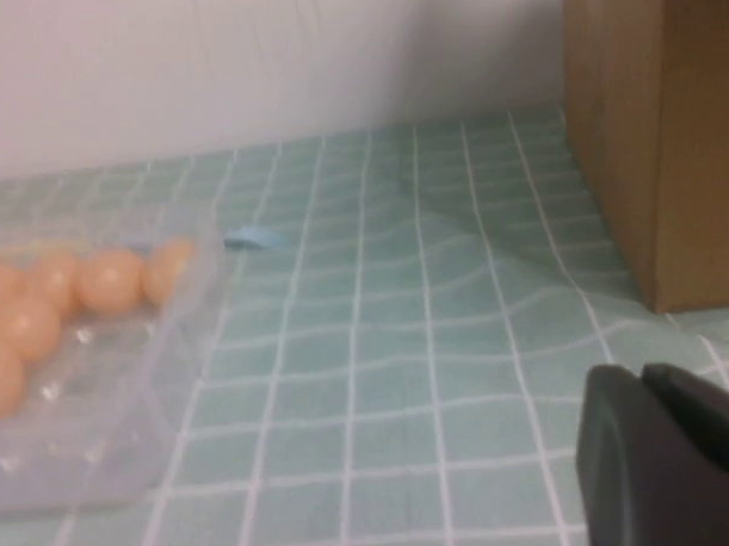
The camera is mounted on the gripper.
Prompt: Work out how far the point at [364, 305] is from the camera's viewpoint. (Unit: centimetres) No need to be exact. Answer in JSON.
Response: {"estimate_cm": 48}

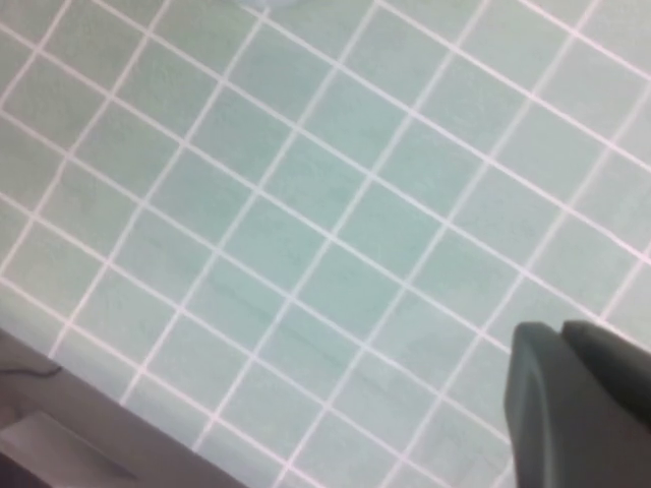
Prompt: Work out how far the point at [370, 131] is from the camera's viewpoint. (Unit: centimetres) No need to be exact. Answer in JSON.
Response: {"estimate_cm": 33}

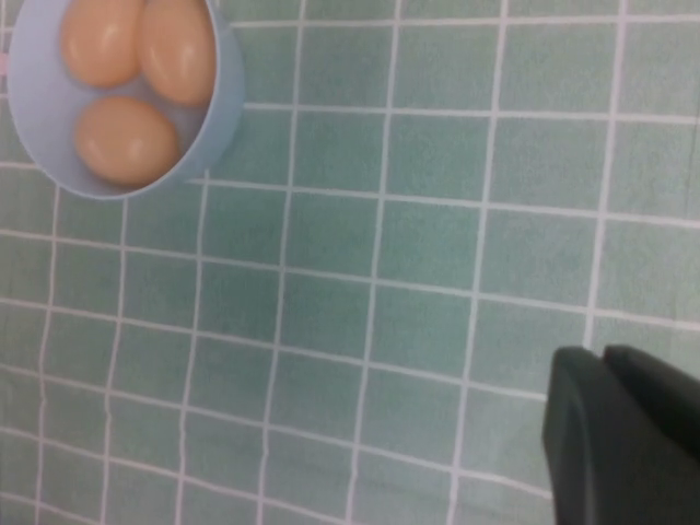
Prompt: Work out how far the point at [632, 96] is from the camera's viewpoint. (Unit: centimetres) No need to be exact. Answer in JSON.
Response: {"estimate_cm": 27}

